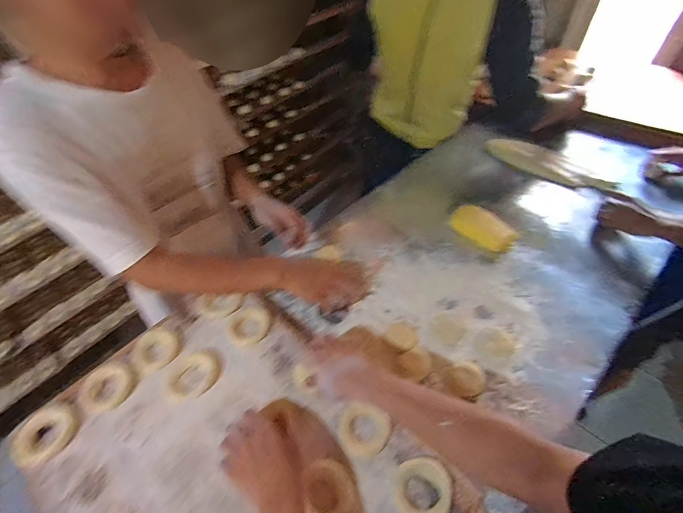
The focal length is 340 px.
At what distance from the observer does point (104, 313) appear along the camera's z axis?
4.851 feet

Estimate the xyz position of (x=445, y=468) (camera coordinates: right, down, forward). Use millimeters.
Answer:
(148, 301, 480)

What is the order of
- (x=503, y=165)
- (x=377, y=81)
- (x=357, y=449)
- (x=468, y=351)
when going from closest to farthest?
(x=357, y=449), (x=468, y=351), (x=503, y=165), (x=377, y=81)

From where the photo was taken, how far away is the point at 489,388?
23.22 inches

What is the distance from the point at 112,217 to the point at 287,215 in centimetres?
31.6

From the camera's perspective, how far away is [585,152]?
3.496 feet

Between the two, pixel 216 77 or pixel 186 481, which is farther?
pixel 216 77

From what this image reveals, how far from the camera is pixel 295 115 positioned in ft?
5.23

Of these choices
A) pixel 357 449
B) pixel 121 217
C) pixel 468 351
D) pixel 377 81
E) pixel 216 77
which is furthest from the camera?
pixel 216 77

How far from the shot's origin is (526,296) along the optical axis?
0.71 meters

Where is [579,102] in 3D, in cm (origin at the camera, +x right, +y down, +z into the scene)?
(73.4, -47.5, 104.0)

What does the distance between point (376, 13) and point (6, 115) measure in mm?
889

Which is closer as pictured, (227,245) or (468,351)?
(468,351)

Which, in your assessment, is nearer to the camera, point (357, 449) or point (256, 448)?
point (256, 448)

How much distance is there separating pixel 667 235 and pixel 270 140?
1.53 metres

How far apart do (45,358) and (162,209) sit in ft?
4.01

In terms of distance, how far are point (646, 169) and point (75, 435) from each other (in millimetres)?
1423

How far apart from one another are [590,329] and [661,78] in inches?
52.21

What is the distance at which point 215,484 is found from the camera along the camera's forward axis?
49.2 cm

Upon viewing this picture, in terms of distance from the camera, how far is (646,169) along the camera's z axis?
930 mm

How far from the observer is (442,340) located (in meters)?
0.66

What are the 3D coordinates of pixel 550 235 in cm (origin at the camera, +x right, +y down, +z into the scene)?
(50.2, -5.1, 81.2)

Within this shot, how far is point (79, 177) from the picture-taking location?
0.53m
